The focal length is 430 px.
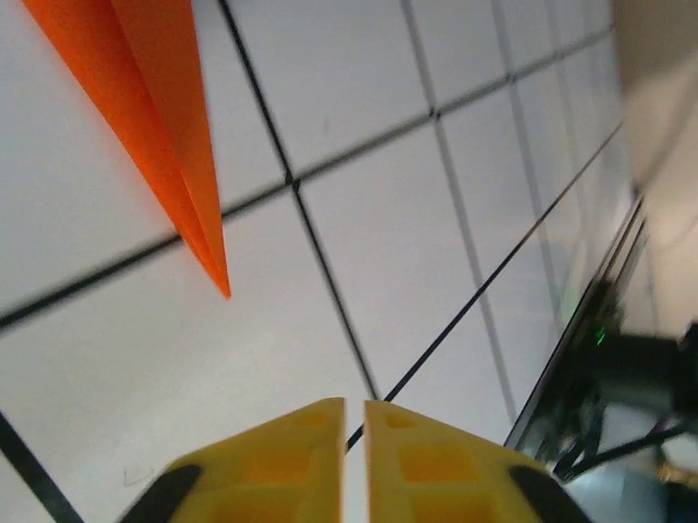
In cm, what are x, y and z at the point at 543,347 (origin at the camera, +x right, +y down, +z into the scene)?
(14.4, 6.1, 31.5)

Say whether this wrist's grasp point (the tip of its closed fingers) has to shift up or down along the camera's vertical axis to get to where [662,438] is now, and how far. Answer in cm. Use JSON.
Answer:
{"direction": "down", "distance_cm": 8.7}

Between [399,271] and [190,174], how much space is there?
4.04 inches

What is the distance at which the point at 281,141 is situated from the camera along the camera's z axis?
0.146 m

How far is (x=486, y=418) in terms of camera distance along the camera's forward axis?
9.86 inches

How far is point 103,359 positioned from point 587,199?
410mm

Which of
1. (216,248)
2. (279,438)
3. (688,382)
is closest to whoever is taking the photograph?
(279,438)

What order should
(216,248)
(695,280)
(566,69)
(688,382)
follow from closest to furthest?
1. (216,248)
2. (688,382)
3. (566,69)
4. (695,280)

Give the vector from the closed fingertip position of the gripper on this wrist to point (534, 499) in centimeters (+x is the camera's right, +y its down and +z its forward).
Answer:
(2.3, -0.3, -3.7)

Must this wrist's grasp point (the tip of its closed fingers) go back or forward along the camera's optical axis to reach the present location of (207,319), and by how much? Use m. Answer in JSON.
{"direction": "forward", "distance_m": 0.033}

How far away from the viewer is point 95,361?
0.105 metres

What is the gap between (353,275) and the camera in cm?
17.1

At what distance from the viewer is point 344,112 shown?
0.167 metres

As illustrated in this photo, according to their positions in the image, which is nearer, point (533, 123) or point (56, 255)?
point (56, 255)

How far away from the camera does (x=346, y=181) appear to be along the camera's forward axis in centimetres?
16.8

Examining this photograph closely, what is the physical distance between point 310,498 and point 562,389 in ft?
1.064

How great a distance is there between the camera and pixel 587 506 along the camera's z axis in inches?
15.39

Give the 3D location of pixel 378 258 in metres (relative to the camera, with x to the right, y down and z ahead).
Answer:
(0.013, -0.002, 0.182)

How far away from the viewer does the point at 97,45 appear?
0.335 feet

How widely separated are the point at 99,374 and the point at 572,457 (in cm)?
34.9

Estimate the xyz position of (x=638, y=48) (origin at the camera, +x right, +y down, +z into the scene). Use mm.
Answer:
(337, -249, 493)

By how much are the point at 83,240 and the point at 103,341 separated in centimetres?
2.5

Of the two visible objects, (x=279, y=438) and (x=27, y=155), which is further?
(x=27, y=155)

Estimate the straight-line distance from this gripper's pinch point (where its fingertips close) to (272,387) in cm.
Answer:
5.6

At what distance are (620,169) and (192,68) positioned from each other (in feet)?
1.667

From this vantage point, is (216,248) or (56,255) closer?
(56,255)

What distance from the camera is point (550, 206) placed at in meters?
0.326
